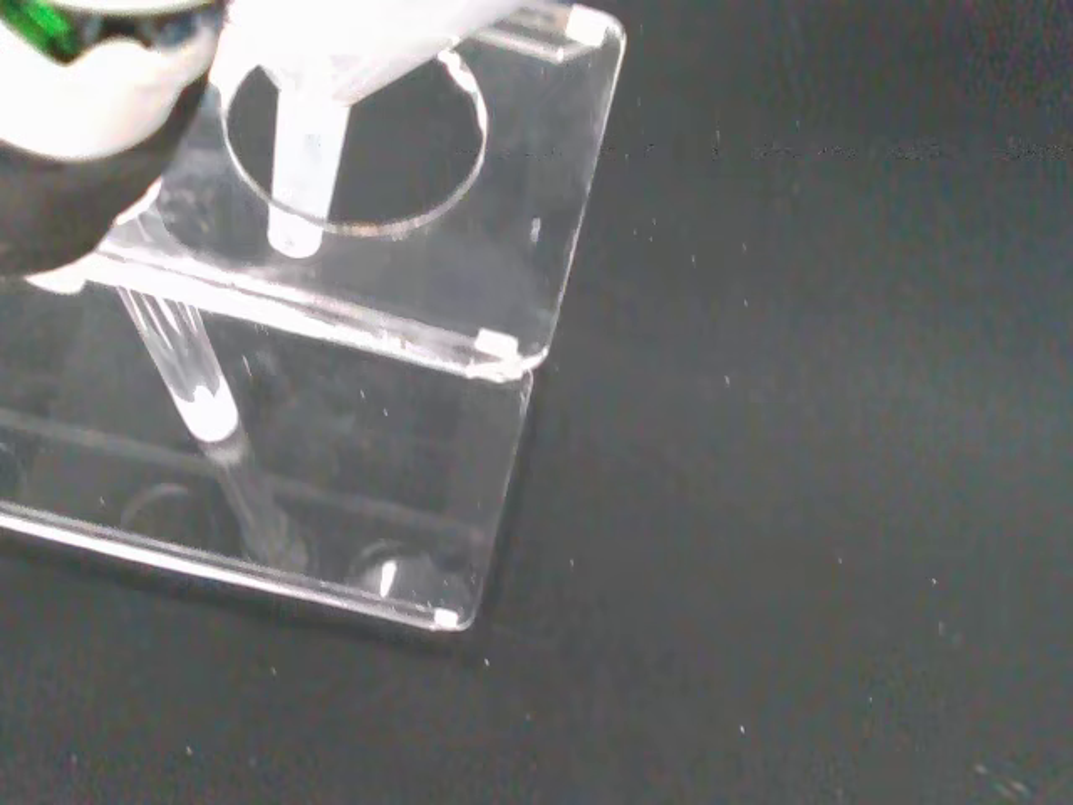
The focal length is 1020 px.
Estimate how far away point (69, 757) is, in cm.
30.1
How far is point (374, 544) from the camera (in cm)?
33.4
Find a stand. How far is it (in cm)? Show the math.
Position in the image: (344, 327)
Endpoints: (117, 224), (551, 333)
Size in pixels = sqrt((551 - 117)^2 + (333 - 224)^2) = 447 px
True size ≈ 7.6 cm
Distance from the camera = focal length * true size / size in pixels = 1020 * 7.6 / 447 = 17.3 cm
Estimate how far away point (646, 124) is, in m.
0.42
